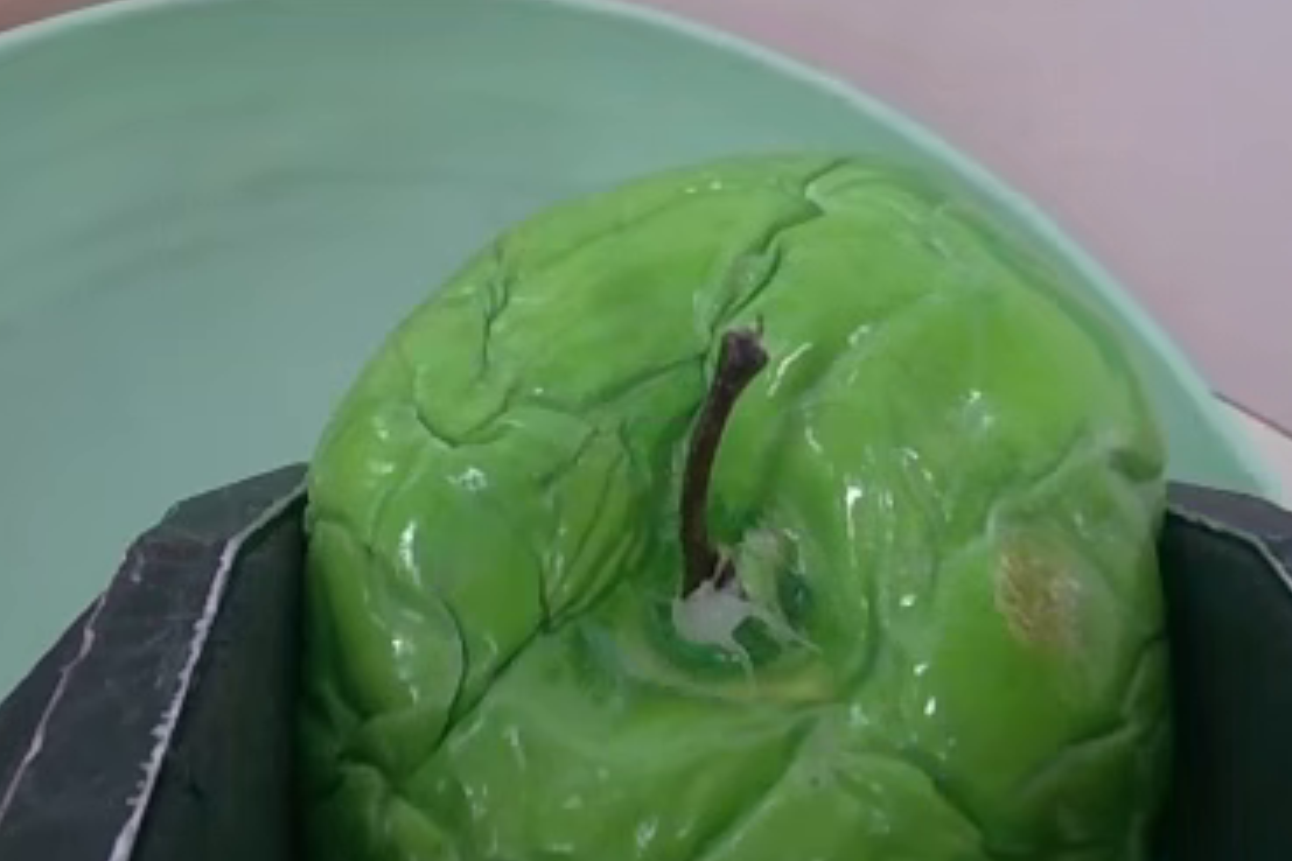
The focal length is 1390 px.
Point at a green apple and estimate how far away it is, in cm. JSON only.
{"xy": [737, 701], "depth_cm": 7.5}
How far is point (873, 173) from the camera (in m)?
0.096
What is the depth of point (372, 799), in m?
0.078
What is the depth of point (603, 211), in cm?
9.4
